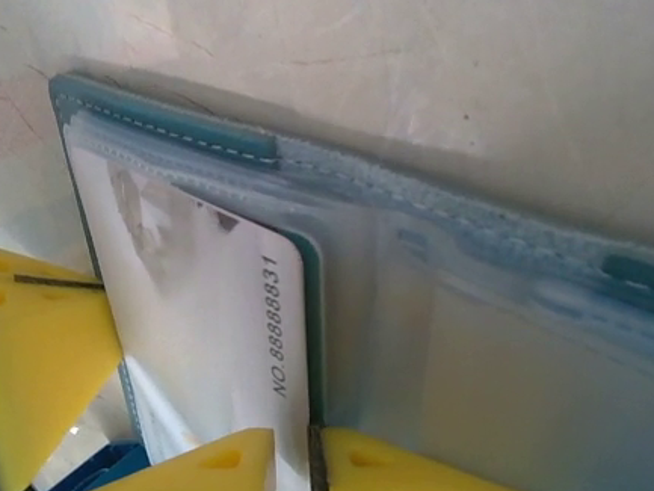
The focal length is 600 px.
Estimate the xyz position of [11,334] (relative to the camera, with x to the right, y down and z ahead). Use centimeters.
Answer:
(-5.4, 1.5, 9.8)

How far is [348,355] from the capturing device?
0.089m

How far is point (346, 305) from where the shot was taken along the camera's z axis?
0.277 feet

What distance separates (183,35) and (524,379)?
0.220 ft

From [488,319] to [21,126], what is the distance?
0.112 metres

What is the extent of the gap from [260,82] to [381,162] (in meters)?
0.021

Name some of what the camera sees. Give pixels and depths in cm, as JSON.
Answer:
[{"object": "holder", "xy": [533, 370], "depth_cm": 7.3}, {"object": "white credit card", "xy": [218, 325], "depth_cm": 9.8}]

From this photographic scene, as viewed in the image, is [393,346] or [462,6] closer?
[462,6]

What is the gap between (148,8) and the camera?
0.290ft

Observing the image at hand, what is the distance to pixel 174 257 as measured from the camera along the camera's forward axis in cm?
9.7

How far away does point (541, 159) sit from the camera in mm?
63

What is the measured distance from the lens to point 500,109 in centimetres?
6.3

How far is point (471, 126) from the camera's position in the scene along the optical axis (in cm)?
6.6

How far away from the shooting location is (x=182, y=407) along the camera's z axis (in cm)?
12.0

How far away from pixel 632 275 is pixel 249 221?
47mm

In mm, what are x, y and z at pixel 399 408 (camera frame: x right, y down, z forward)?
(10, 24, 88)

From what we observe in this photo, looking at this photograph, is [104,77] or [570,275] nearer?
[570,275]

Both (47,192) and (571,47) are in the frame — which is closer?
(571,47)
